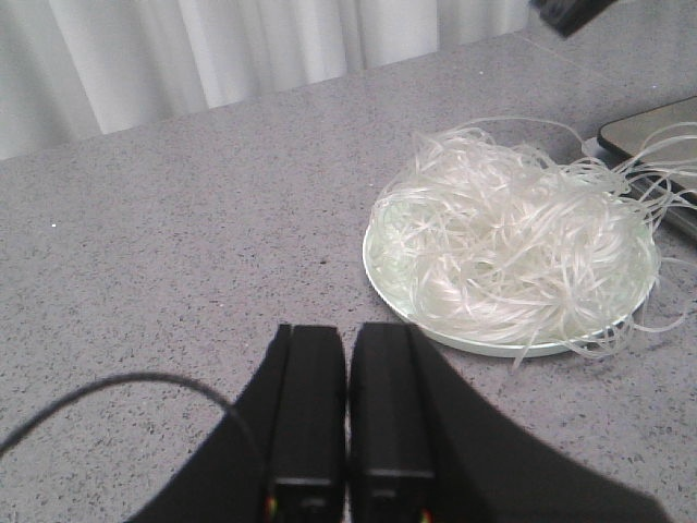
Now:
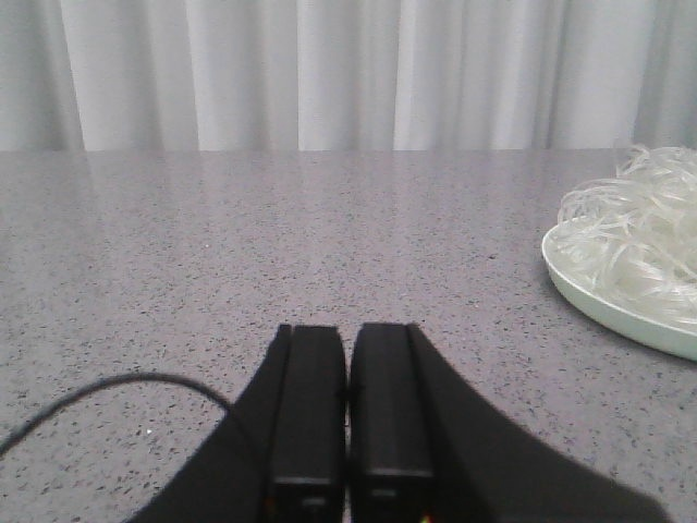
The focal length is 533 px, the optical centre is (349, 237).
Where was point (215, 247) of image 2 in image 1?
[33, 331]
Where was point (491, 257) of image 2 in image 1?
[323, 262]
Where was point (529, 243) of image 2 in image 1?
[356, 230]
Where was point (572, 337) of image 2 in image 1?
hidden
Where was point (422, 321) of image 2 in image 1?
hidden
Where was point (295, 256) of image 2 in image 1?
[126, 319]
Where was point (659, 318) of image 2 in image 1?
[465, 335]
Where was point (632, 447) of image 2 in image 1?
hidden
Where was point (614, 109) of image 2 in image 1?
[416, 16]
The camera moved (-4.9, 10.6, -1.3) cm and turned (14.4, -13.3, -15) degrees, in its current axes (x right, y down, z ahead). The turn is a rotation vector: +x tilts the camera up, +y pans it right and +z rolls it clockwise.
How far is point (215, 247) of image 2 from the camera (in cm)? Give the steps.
Match in image 1: (33, 331)
Lens distortion: small
Without the rotation = (33, 331) rotated by (-14.4, 13.3, 15) degrees = (140, 391)
Shift in y = 391 − 247 = 144 px
Pixels from centre = 391 − 237 = 154 px
Depth = (focal length × move down − pixels from centre × move ahead) ÷ shift = (533 × 10.6 − 154 × (-1.3)) ÷ 144 = (5649.8 − (-200.2)) ÷ 144 = 5850 ÷ 144 = 40.6 cm
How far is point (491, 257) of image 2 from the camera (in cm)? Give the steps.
Match in image 1: (323, 262)
Lens distortion: small
Without the rotation = (323, 262) rotated by (-14.4, 13.3, 15) degrees = (424, 410)
Shift in y = 410 − 257 = 153 px
Pixels from centre = 410 − 237 = 173 px
Depth = (focal length × move down − pixels from centre × move ahead) ÷ shift = (533 × 10.6 − 173 × (-1.3)) ÷ 153 = (5649.8 − (-224.9)) ÷ 153 = 5874.7 ÷ 153 = 38.4 cm
